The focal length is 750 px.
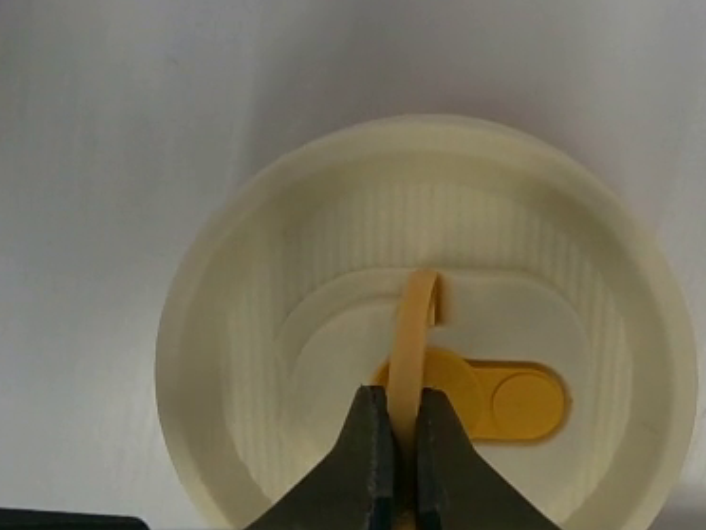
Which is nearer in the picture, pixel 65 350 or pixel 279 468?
pixel 279 468

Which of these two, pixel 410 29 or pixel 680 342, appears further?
pixel 410 29

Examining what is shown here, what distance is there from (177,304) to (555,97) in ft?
0.372

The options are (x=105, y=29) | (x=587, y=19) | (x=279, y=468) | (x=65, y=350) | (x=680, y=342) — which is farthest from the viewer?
(x=65, y=350)

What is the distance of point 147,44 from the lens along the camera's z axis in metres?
0.214

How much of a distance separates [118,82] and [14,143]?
38mm

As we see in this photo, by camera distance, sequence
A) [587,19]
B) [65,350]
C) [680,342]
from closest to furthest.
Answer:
[680,342] → [587,19] → [65,350]

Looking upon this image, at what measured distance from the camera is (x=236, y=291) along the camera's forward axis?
157 millimetres

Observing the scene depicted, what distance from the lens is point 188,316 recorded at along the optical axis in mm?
155

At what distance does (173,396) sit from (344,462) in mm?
66

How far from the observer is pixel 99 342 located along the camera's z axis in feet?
0.778

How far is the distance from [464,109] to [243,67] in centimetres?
6.2

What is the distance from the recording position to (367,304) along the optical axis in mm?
151

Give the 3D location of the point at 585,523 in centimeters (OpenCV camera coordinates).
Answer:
(5.0, 5.5, 15.3)

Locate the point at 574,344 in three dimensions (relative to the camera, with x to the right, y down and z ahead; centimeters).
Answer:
(4.5, 1.6, 14.7)

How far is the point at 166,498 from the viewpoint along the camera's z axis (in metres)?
0.246

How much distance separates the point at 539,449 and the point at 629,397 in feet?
0.070

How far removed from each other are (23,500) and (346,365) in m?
0.161

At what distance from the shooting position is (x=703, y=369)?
20.8 centimetres

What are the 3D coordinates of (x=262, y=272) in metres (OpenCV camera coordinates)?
(-0.018, 0.002, 0.155)

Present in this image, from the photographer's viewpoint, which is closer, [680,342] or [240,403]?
[680,342]

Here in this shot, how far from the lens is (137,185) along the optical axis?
0.224m

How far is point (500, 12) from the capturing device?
19.7cm
